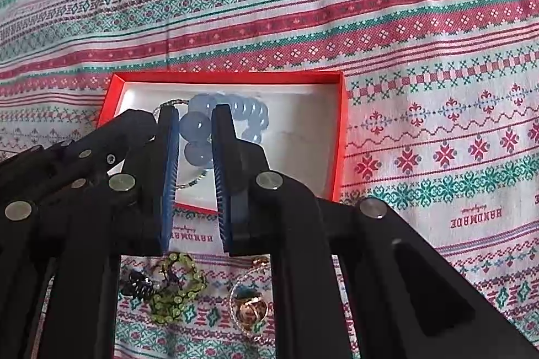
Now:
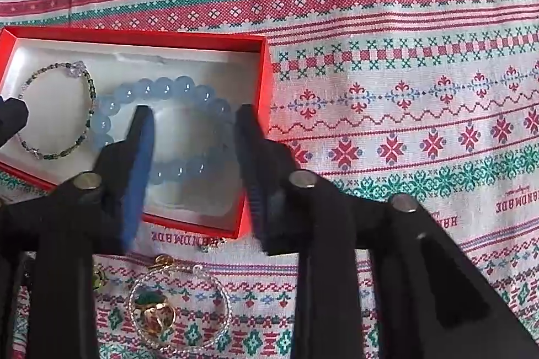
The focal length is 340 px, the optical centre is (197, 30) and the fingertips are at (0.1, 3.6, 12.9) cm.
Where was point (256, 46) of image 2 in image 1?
[334, 78]
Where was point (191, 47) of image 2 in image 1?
[279, 82]
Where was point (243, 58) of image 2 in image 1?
[324, 89]
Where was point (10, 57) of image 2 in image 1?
[120, 98]
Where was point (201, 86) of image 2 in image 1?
[293, 114]
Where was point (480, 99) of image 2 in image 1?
[517, 107]
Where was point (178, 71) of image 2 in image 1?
[273, 103]
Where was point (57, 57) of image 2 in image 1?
[161, 96]
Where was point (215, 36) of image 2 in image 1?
[298, 72]
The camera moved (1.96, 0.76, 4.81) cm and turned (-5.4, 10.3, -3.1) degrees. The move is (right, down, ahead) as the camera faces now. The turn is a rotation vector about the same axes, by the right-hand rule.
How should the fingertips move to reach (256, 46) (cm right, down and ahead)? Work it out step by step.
Match in image 1: (334, 78)
Lens distortion: too large to triangulate
Depth by eye: about 17.0 cm
Right of the camera = (x - centre x) * depth / focal length = (256 - 197) * 17.0 / 340 = 3.0 cm
Down from the camera = (y - centre y) * depth / focal length = (46 - 30) * 17.0 / 340 = 0.8 cm
Offset = (right, down, depth) - fingertips = (3.0, 0.8, 17.0) - (0.1, 3.6, 12.9) = (2.9, -2.8, 4.1) cm
Between the fingers? no
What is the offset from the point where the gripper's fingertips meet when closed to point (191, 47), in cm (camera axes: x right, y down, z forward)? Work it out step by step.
Match in image 1: (279, 82)
Lens distortion: too large to triangulate
Depth by eye: about 18.6 cm
Right of the camera = (x - centre x) * depth / focal length = (191 - 197) * 18.6 / 340 = -0.3 cm
Down from the camera = (y - centre y) * depth / focal length = (47 - 30) * 18.6 / 340 = 0.9 cm
Offset = (right, down, depth) - fingertips = (-0.3, 0.9, 18.6) - (0.1, 3.6, 12.9) = (-0.4, -2.7, 5.7) cm
Between the fingers? no
